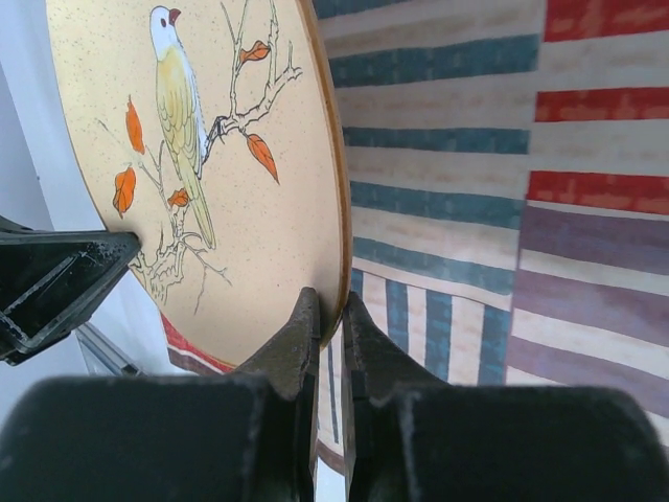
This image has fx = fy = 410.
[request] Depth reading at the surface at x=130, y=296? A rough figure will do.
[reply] Around 434 millimeters.
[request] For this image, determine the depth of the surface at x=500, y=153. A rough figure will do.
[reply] Around 139 millimeters.
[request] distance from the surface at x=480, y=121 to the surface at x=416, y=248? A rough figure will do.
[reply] Around 58 millimeters.
